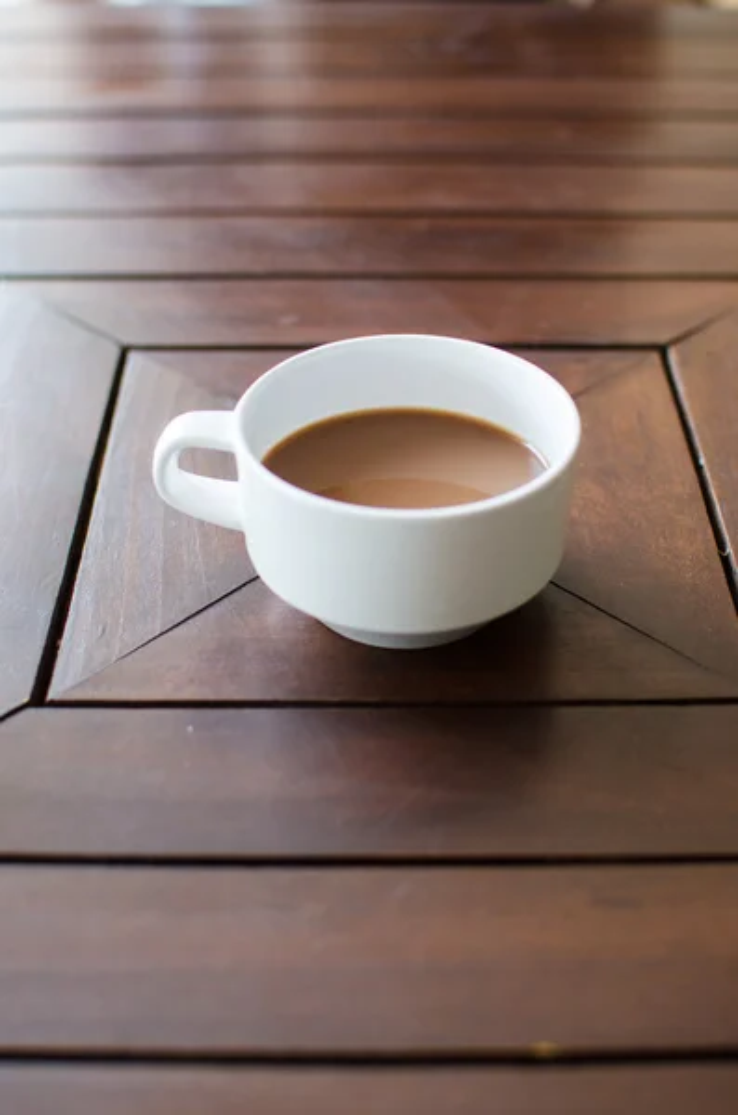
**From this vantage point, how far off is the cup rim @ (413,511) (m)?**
0.479 meters

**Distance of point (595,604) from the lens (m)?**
0.541 meters

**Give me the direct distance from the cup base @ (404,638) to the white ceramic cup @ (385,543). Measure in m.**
0.045 meters

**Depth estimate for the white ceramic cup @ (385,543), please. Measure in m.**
0.480 meters

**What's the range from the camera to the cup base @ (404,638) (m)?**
0.517 meters

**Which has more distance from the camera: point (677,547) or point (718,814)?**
point (677,547)

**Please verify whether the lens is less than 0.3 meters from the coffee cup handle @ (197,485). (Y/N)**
N

